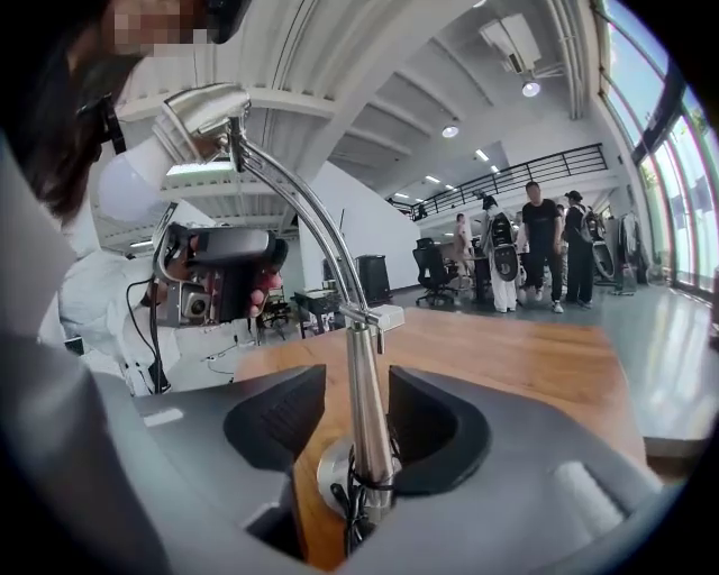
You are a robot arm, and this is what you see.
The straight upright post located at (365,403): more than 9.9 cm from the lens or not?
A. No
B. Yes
B. Yes

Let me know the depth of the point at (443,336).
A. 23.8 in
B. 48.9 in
A. 23.8 in

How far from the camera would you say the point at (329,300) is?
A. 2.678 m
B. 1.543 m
B. 1.543 m

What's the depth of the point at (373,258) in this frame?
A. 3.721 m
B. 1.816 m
A. 3.721 m

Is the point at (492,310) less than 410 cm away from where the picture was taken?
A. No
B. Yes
B. Yes

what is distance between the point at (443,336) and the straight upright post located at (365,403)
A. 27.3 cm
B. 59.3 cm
B. 59.3 cm

